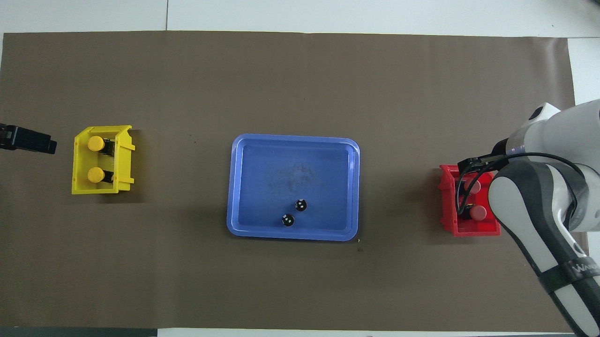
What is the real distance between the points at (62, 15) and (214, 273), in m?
0.853
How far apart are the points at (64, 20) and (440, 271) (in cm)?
124.3
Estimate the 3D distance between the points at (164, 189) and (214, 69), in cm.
35.2
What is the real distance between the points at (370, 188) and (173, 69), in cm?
62.7
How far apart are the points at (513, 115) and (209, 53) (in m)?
0.849
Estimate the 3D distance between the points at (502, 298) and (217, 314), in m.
0.723
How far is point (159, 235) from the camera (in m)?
0.835
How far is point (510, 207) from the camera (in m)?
0.427
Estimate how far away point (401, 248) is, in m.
0.836
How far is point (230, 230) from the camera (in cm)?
82.7
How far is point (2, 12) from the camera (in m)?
0.920
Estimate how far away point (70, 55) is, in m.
0.894
